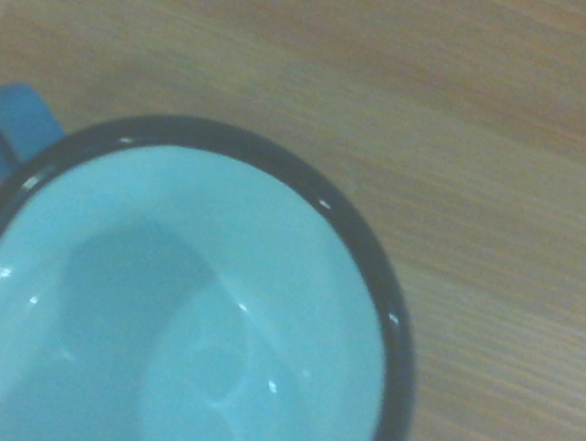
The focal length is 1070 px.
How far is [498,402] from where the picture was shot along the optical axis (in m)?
0.296

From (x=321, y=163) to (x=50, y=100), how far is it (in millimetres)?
77

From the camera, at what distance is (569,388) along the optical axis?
302 mm

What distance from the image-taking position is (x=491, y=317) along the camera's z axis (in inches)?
11.88

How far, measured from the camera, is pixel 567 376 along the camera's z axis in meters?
0.303

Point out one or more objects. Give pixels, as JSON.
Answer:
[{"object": "mug", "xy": [174, 355]}]

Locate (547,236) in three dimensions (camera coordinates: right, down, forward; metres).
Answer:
(0.071, 0.005, 0.312)

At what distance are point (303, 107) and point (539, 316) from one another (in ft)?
0.286

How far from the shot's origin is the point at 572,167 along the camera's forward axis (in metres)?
0.320

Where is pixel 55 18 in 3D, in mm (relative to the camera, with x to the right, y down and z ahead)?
(-65, -56, 293)

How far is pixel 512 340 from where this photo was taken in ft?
0.989

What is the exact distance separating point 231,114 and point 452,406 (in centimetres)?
10.0

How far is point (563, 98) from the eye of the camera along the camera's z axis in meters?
0.325

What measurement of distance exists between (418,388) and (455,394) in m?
0.010

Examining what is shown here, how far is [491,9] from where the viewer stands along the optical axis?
32.7 cm
